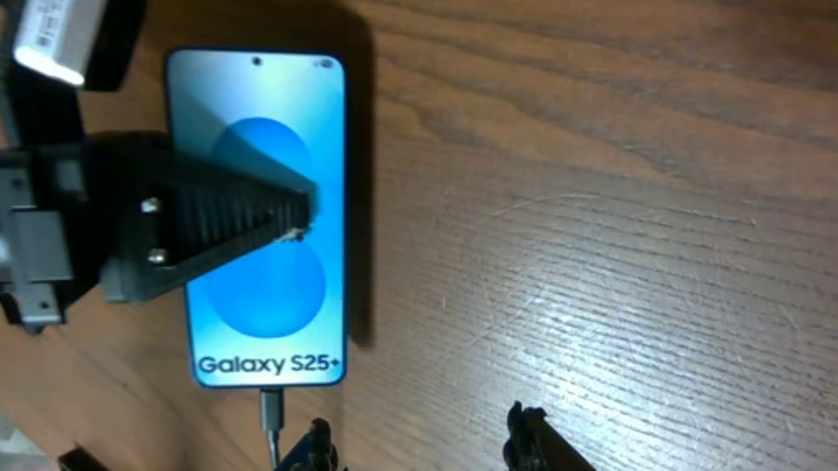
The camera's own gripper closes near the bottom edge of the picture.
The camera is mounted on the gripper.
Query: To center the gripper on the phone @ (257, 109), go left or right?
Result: Confirmed: left.
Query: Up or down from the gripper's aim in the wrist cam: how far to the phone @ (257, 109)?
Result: Jog 1.6 inches up.
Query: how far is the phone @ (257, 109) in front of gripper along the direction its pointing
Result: Approximately 6.3 inches.
